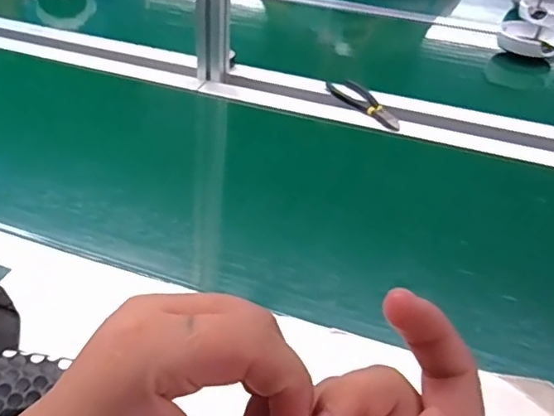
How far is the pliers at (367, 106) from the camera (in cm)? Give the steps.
Edges: (326, 81), (399, 128)
Actual span parallel to the image plane ≈ 12.9 cm
Apparent span = √((399 − 326)² + (128 − 81)²) = 87 px
Focal length ≈ 560 px
Depth = focal length × actual span / apparent span = 560 × 12.9 / 87 = 83.0 cm
